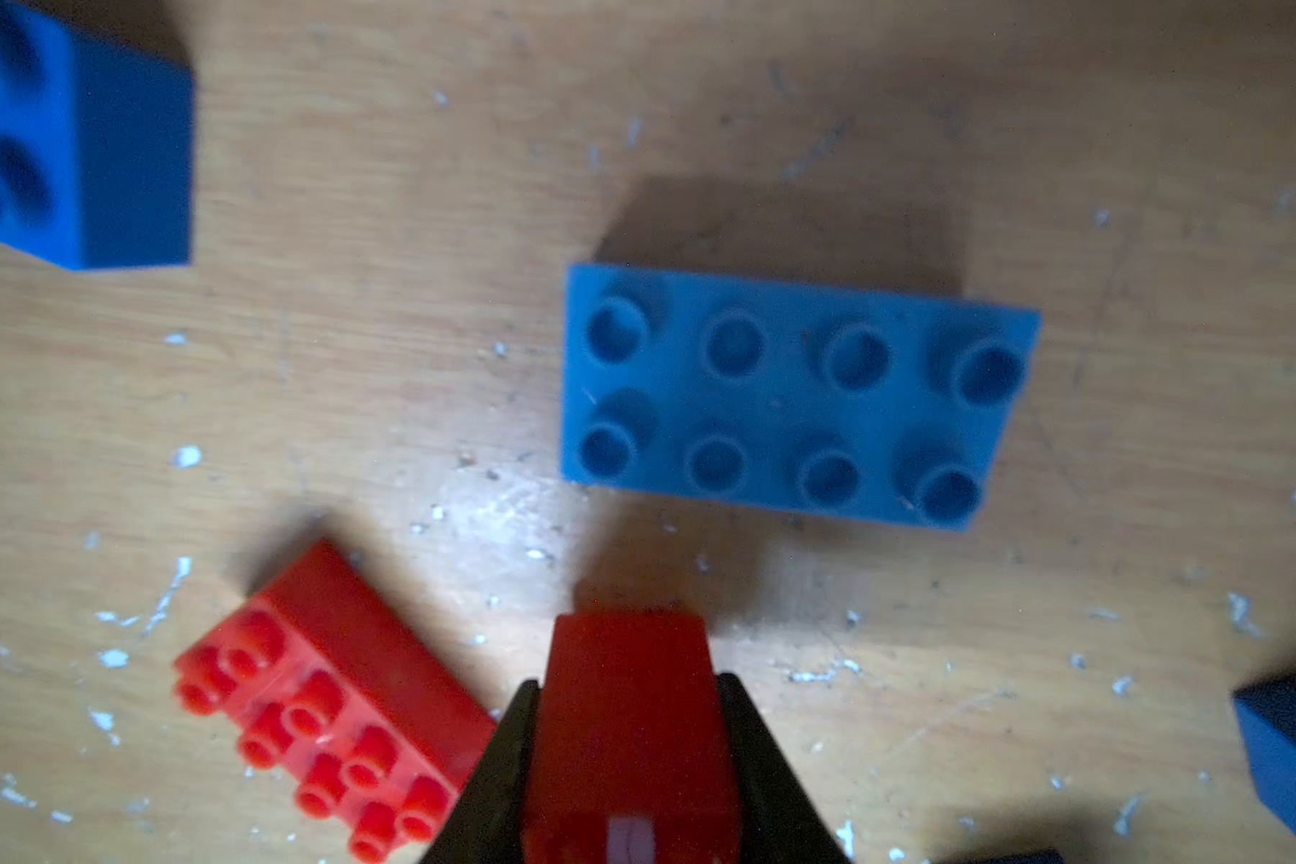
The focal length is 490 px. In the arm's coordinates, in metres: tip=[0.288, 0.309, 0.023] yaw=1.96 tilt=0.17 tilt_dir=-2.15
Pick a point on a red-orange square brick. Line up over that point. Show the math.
Red-orange square brick: pixel (628, 718)
Going straight down, the gripper lands at: (622, 643)
Offset right in the image: about 0.003 m
Offset up in the image: about 0.010 m (measured in the arm's xy plane; from this camera angle, the point appears below the landing spot)
Image right, in the arm's axes = (cos(yaw), sin(yaw)) = (cos(1.96), sin(1.96)) = (-0.379, 0.925)
Image up, in the arm's axes = (-sin(yaw), cos(yaw)) = (-0.925, -0.379)
Move = offset right * image right + offset up * image up = 0.003 * (-0.379, 0.925) + 0.010 * (-0.925, -0.379) = (-0.010, -0.001) m
Target = tip + move = (0.288, 0.309) + (-0.010, -0.001) = (0.278, 0.308) m
Length of the move = sqrt((-0.010)^2 + (-0.001)^2) = 0.010 m
Already lined up (within 0.02 m)? 0.010 < 0.02, so yes
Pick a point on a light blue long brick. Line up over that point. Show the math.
Light blue long brick: pixel (797, 397)
Going straight down, the gripper lands at: (622, 643)
Offset right in the image: about 0.027 m
Offset up in the image: about 0.059 m
Image right, in the arm's axes = (cos(yaw), sin(yaw)) = (cos(1.96), sin(1.96)) = (-0.379, 0.925)
Image up, in the arm's axes = (-sin(yaw), cos(yaw)) = (-0.925, -0.379)
Move = offset right * image right + offset up * image up = 0.027 * (-0.379, 0.925) + 0.059 * (-0.925, -0.379) = (-0.065, 0.003) m
Target = tip + move = (0.288, 0.309) + (-0.065, 0.003) = (0.223, 0.312) m
Length of the move = sqrt((-0.065)^2 + 0.003^2) = 0.065 m
Already lined up (within 0.02 m)? 0.065 >= 0.02, so no
